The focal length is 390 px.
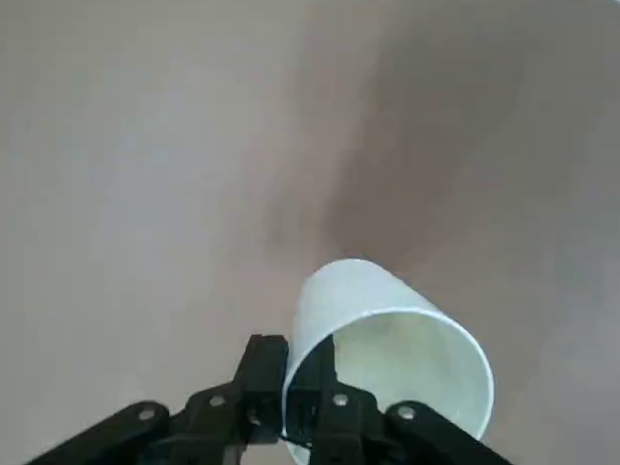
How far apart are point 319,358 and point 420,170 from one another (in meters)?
0.161

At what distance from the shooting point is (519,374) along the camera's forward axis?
0.306 meters

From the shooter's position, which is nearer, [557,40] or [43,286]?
[557,40]

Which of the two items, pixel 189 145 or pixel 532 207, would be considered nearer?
pixel 189 145

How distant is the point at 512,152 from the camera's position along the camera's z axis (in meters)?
0.248

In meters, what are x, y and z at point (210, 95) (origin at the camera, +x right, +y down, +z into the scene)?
(-0.058, -0.080, 0.228)

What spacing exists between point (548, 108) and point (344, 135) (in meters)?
0.130

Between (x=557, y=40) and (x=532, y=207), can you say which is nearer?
(x=557, y=40)

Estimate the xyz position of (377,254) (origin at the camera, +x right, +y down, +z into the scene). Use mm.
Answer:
(46, 15, 265)

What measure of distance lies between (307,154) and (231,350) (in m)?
0.151

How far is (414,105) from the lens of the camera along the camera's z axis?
236mm

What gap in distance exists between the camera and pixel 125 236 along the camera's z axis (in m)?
0.252

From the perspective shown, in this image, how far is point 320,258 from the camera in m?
0.264

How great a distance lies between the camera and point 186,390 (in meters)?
0.292

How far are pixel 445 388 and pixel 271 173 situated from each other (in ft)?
0.507

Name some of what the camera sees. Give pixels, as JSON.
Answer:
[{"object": "small plain cup", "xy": [390, 359]}]

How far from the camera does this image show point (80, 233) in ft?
0.818

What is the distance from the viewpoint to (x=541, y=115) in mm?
242
